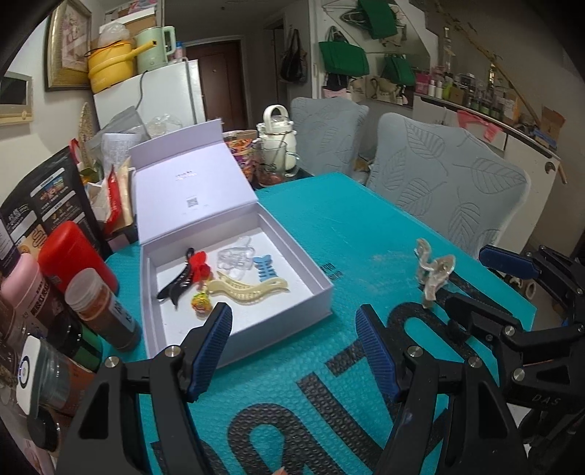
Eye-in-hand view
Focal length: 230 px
Would you say the surface at [370, 420] or the surface at [304, 64] is farther from the camera?
A: the surface at [370, 420]
B: the surface at [304, 64]
B

How far would I have to move to get from the surface at [370, 420] to the surface at [294, 166] in a straight line?
A: 56.1 cm
B: 27.4 cm
A

Find which of the surface at [446, 244] and the surface at [342, 432] lies farther from the camera.
A: the surface at [342, 432]
B: the surface at [446, 244]
B

I'm wondering how far the surface at [342, 432] is from the surface at [446, 244].
A: 70.6 cm
B: 36.3 cm
B

What's farther from the viewpoint: the surface at [294, 166] or the surface at [187, 307]?
A: the surface at [187, 307]
B: the surface at [294, 166]
B

Estimate the true distance between the surface at [187, 307] and the surface at [304, 64].
A: 988.7 cm
B: 366.2 cm
C: 222.9 cm
D: 601.7 cm
C

